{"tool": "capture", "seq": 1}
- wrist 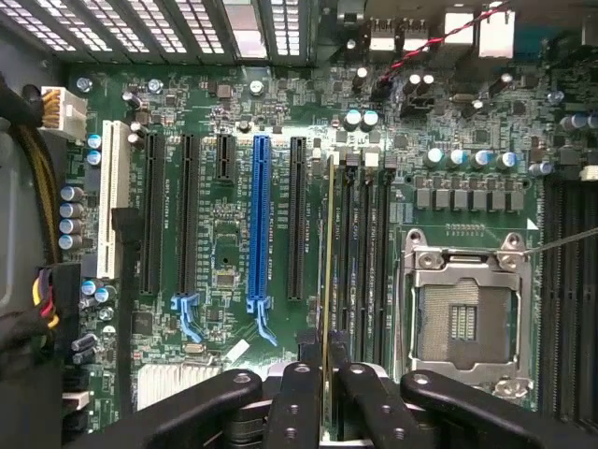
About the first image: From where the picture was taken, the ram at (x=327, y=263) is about 0.204 m away.
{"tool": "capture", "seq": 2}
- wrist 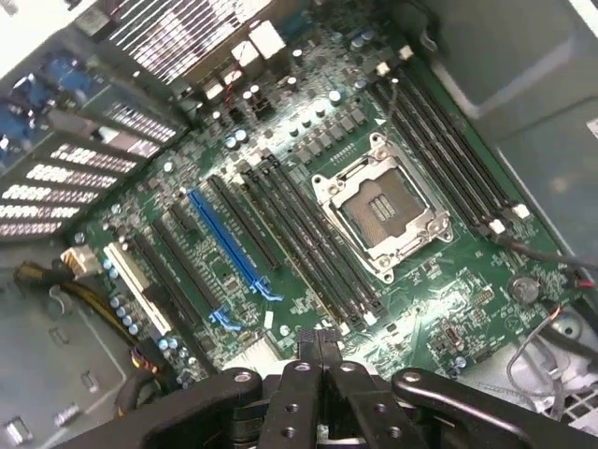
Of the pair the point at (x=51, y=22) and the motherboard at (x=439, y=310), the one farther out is the motherboard at (x=439, y=310).
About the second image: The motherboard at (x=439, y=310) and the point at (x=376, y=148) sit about 0.136 m from each other.
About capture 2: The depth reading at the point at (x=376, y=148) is 0.284 m.
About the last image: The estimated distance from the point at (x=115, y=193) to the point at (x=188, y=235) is 0.074 m.
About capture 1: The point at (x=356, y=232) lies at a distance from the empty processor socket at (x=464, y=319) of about 0.078 m.
